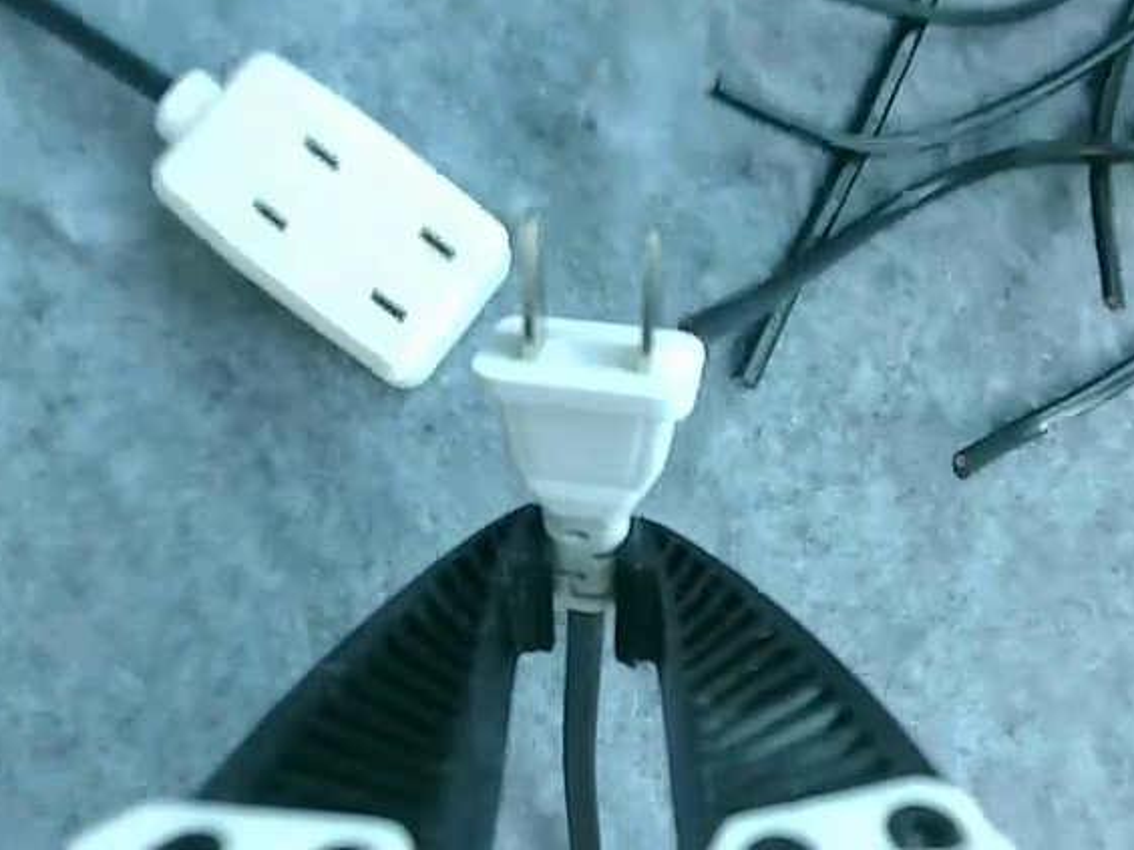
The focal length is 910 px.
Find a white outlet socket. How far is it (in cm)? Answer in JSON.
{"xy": [330, 218], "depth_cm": 13.6}
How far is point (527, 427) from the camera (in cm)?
10.9
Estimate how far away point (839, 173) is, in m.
0.173
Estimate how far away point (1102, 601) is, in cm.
18.1
